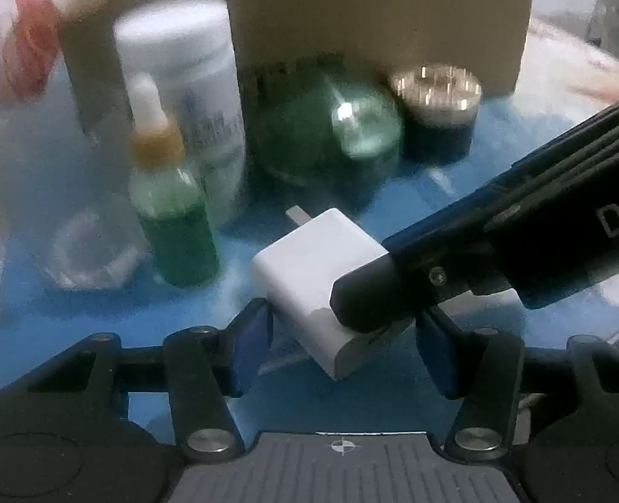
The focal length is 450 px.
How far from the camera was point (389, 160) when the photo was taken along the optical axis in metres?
0.220

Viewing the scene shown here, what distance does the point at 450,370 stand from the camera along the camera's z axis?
0.102m

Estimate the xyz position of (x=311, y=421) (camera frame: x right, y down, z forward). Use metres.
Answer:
(0.000, 0.065, 0.164)

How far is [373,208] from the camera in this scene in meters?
0.243

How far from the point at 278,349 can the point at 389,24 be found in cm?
19.7

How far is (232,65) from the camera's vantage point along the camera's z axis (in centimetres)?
19.1

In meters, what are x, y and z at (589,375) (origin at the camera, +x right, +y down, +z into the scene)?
(0.053, 0.025, 0.073)

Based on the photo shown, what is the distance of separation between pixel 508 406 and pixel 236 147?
17.8cm

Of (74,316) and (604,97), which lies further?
(604,97)

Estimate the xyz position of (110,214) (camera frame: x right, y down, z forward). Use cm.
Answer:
(-9.0, -1.5, 19.2)

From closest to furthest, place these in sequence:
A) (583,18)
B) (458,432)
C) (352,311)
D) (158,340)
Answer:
(458,432) < (352,311) < (158,340) < (583,18)

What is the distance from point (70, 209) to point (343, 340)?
0.129m

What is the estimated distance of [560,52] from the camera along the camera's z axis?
0.406m

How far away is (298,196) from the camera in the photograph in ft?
0.750

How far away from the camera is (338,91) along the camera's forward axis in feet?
0.716

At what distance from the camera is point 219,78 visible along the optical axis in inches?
7.30

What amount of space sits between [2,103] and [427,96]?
1309mm

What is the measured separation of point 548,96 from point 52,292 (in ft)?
1.282

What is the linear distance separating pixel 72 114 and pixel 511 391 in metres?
0.233

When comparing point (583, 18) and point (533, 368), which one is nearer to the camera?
point (533, 368)

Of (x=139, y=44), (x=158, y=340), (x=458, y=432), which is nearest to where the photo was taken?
(x=458, y=432)

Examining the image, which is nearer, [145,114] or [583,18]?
[145,114]

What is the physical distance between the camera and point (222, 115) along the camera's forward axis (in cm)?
19.7
